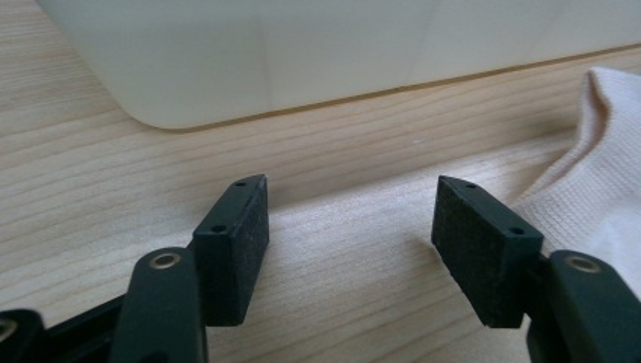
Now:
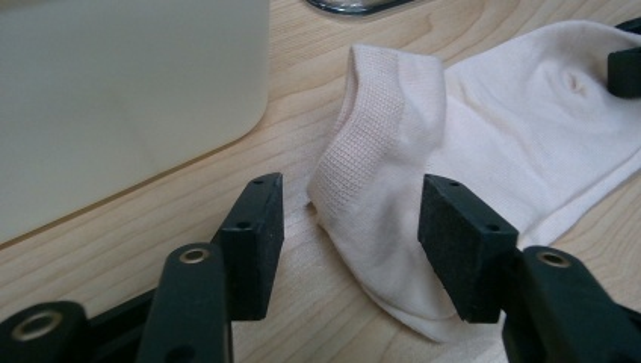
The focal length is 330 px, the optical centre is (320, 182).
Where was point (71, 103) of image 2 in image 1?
out of view
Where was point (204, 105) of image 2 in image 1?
out of view
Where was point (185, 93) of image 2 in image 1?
out of view
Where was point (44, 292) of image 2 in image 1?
[554, 100]
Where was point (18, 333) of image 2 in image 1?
on the gripper
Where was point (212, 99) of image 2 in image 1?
out of view
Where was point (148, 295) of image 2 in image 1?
on the gripper
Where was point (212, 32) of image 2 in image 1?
out of view
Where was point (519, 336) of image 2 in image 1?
on the gripper
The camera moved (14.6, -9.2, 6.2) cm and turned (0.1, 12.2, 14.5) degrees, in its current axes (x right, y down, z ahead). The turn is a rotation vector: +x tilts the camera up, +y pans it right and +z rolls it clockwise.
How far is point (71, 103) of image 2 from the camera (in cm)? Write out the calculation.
In image 1: out of view, so can't triangulate
Estimated depth ≈ 8.0 cm
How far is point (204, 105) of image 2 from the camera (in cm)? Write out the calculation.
In image 1: out of view, so can't triangulate
Estimated depth ≈ 10.9 cm
